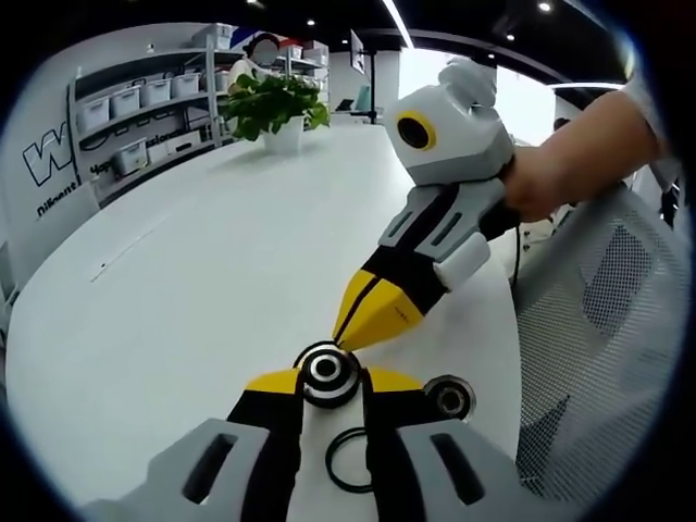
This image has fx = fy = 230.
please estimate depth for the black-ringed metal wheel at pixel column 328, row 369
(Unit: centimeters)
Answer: 13.7cm
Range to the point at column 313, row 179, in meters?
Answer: 0.461m
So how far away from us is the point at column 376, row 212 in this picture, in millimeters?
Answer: 343mm
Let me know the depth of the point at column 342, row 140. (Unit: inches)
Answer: 34.1in
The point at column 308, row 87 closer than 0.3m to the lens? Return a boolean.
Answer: false
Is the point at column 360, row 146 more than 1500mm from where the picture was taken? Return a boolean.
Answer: false
